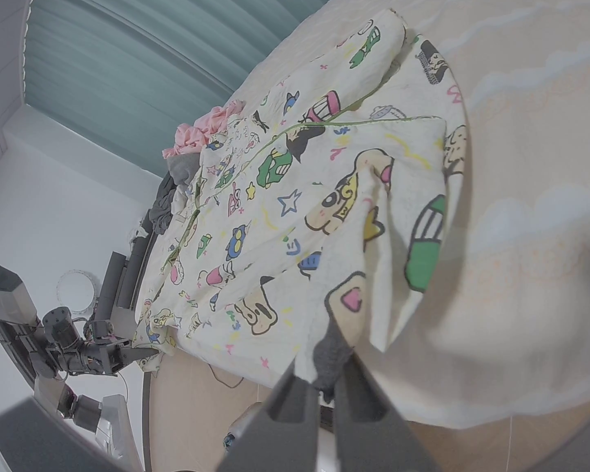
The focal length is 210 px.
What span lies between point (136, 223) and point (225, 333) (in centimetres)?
290.2

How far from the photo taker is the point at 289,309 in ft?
0.373

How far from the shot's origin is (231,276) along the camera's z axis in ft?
0.576

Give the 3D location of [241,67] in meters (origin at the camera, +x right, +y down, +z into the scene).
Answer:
(-0.443, -1.277, 1.338)

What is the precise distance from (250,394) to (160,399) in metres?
1.732

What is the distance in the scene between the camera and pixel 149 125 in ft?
5.902

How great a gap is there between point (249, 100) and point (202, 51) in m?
1.261

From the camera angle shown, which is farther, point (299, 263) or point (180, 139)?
point (180, 139)

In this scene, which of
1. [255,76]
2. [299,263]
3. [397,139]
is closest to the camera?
[397,139]

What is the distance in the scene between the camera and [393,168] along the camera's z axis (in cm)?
8.4

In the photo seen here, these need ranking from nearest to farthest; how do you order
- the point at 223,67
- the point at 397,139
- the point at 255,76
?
the point at 397,139, the point at 255,76, the point at 223,67

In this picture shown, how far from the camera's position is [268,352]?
12.5cm

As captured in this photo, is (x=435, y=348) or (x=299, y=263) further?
(x=299, y=263)

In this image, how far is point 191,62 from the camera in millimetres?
1279

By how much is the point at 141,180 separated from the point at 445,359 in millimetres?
3096

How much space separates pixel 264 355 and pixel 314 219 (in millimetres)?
94

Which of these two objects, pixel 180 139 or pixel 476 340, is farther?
pixel 180 139

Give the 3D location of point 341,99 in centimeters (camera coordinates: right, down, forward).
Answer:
(3.5, -11.1, 14.9)

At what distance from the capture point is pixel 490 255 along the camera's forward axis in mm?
60

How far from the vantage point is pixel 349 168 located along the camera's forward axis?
0.106 metres

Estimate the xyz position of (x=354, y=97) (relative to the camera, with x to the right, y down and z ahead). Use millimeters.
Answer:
(45, -110, 144)

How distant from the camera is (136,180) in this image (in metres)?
2.269

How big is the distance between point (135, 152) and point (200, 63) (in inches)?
57.76
